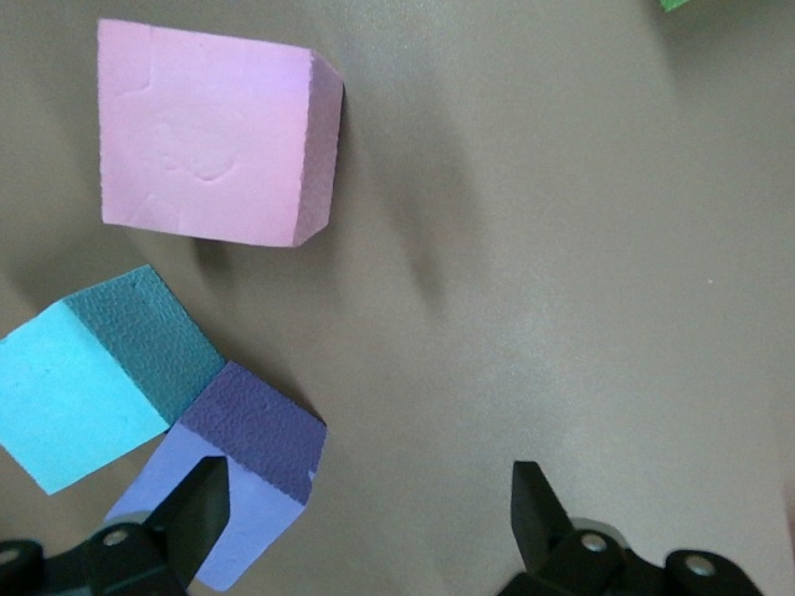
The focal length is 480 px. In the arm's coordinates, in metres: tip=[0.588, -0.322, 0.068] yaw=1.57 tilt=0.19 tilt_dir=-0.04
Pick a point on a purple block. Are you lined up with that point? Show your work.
Purple block: at (237, 477)
Where the gripper would land: (381, 387)
Offset right in the picture ≈ -0.053 m
Offset up in the picture ≈ -0.009 m
Picture right, in the arm's axes = (cos(yaw), sin(yaw)) = (cos(1.57), sin(1.57)) = (0.001, 1.000)
Picture up, in the arm's axes = (-sin(yaw), cos(yaw)) = (-1.000, 0.001)
Move = offset right × picture right + offset up × picture up = -0.053 × (0.001, 1.000) + (-0.009) × (-1.000, 0.001) = (0.009, -0.053) m
Goal = tip + move = (0.588, -0.322) + (0.009, -0.053) = (0.597, -0.375) m
Length of the move = √(0.009² + (-0.053)²) = 0.054 m
Lined up (within 0.02 m)? 0.054 ≥ 0.02, so no
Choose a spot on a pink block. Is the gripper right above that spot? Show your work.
Pink block: at (213, 138)
Where the gripper would land: (381, 387)
Offset right in the picture ≈ -0.046 m
Offset up in the picture ≈ 0.114 m
Picture right, in the arm's axes = (cos(yaw), sin(yaw)) = (cos(1.57), sin(1.57)) = (0.001, 1.000)
Picture up, in the arm's axes = (-sin(yaw), cos(yaw)) = (-1.000, 0.001)
Move = offset right × picture right + offset up × picture up = -0.046 × (0.001, 1.000) + 0.114 × (-1.000, 0.001) = (-0.114, -0.046) m
Goal = tip + move = (0.588, -0.322) + (-0.114, -0.046) = (0.474, -0.368) m
Length of the move = √((-0.114)² + (-0.046)²) = 0.123 m
Lined up (within 0.02 m)? 0.123 ≥ 0.02, so no
